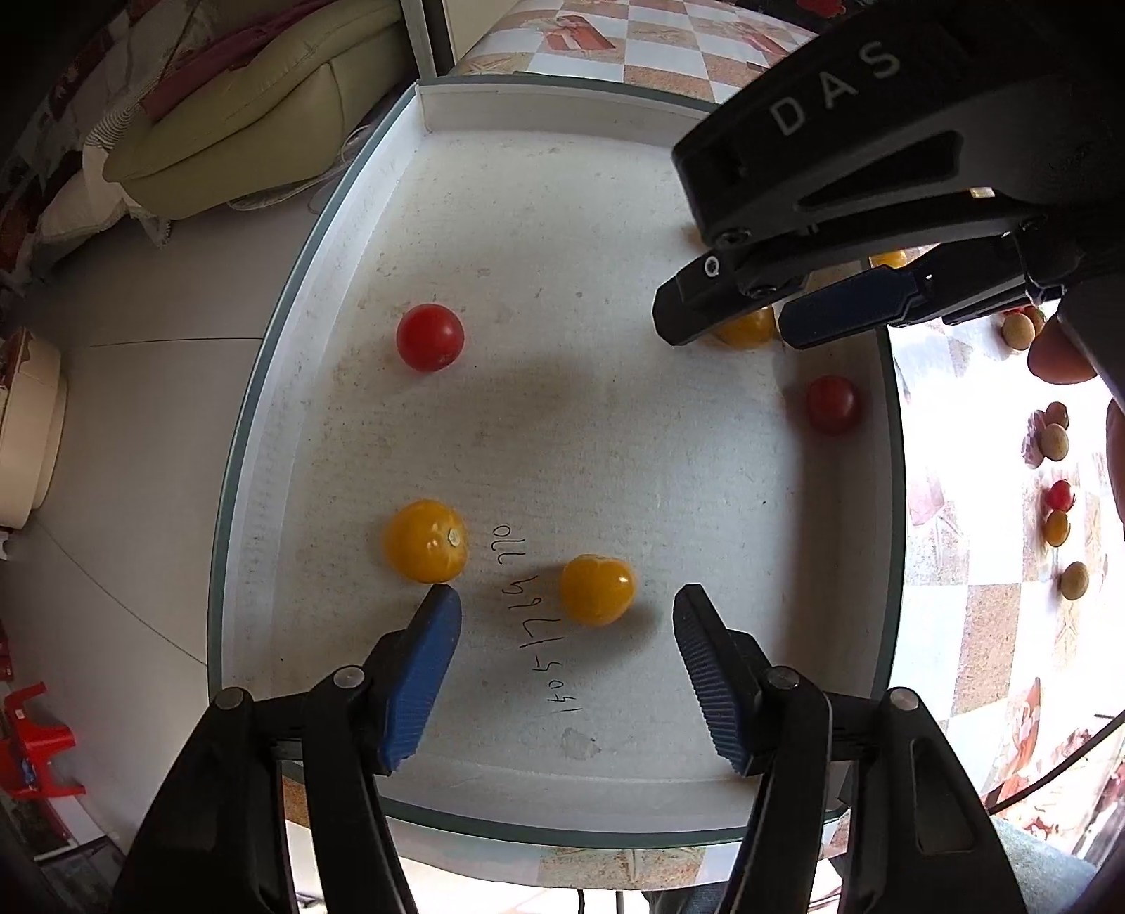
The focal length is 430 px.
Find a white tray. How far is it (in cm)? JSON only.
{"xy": [563, 211], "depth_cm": 15.7}
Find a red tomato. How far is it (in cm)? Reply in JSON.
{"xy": [832, 403], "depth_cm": 13.1}
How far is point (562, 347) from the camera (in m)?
0.144
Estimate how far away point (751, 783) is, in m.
0.118
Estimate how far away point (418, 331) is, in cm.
12.4
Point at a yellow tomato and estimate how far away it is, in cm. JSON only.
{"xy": [596, 589], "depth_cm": 11.3}
